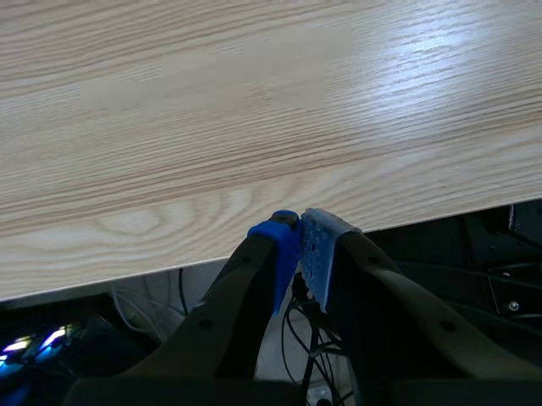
> Where along the depth axis is the spot at [195, 236], counting from the camera? Use centimetres. Digits only.
18
> Is the spot at [290, 255] in excess of 24 centimetres from the lens?
no
> How far does the spot at [426, 132] lie from the point of view of this shot? Use centimetres. Digits only.
17
> If I'm looking through this camera, how far away is the spot at [341, 46]? Use centimetres. Digits only.
18
